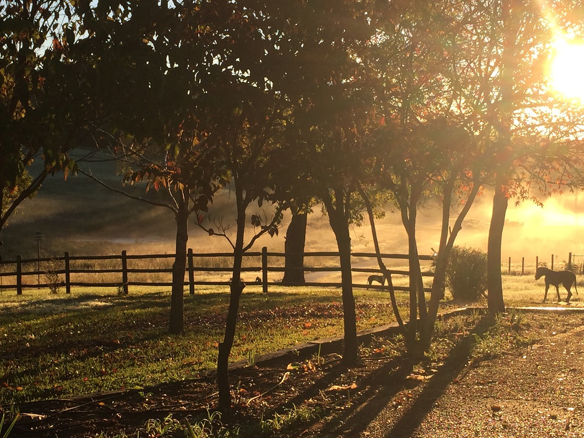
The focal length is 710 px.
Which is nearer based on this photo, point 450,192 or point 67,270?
point 450,192

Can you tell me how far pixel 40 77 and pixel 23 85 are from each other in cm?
91

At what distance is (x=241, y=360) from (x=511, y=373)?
3449mm

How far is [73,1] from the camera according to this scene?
6649 mm

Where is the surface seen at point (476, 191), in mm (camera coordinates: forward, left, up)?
(12023, -3106, 457)

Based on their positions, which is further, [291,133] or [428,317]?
[428,317]

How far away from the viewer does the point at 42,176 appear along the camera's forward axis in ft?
21.7

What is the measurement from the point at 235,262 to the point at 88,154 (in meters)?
2.58

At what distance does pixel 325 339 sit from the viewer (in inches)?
420

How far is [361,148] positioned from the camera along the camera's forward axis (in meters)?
8.07

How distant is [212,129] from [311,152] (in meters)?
1.06

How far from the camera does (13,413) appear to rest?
254 inches

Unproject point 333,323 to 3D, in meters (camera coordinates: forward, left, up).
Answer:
(14.66, -0.86, -2.16)

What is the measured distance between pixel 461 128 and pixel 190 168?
4.67 m

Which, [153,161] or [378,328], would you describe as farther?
[153,161]

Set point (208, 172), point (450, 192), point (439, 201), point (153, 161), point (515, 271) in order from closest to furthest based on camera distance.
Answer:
1. point (208, 172)
2. point (450, 192)
3. point (439, 201)
4. point (153, 161)
5. point (515, 271)

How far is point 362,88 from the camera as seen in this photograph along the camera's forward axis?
7.92 m

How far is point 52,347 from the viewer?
11948mm

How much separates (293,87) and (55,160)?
2431 millimetres

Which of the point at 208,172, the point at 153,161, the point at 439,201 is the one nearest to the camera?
the point at 208,172

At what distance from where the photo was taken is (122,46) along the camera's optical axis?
6.11 metres

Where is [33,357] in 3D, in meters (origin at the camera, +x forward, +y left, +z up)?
(11.00, 4.02, -2.15)

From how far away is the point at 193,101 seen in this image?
20.5ft
